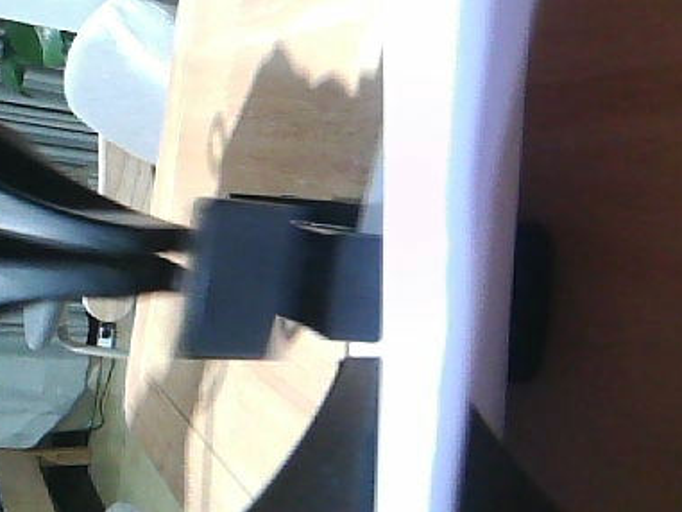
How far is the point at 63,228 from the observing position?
6.78 inches

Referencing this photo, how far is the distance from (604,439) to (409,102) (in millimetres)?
124

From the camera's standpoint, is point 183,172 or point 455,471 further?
point 183,172

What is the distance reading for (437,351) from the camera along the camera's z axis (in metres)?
0.077

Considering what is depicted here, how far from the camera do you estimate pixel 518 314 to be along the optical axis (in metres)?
0.202

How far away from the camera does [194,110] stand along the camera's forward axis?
1.560ft

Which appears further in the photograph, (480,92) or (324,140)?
(324,140)

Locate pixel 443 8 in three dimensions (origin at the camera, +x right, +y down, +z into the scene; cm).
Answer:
(0.8, -2.0, 6.9)

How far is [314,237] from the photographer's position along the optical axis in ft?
0.618

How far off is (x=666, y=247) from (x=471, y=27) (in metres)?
0.115

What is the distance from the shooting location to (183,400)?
1.474 ft

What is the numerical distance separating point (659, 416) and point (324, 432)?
96mm

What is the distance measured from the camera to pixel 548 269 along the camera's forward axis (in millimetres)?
196

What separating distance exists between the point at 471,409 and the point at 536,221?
10.9cm

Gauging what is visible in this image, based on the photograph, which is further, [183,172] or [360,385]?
[183,172]

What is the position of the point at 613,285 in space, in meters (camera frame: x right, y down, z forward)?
(0.056, 0.006, 0.180)

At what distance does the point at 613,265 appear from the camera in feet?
0.594

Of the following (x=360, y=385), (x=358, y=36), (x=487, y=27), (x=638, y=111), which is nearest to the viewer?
(x=487, y=27)

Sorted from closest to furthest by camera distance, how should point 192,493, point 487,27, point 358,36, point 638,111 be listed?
point 487,27
point 638,111
point 358,36
point 192,493

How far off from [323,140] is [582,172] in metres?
0.150

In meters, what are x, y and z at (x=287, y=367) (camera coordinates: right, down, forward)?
(-0.020, 0.042, 0.340)

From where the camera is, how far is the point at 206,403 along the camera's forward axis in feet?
1.377

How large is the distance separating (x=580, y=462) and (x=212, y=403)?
255 mm
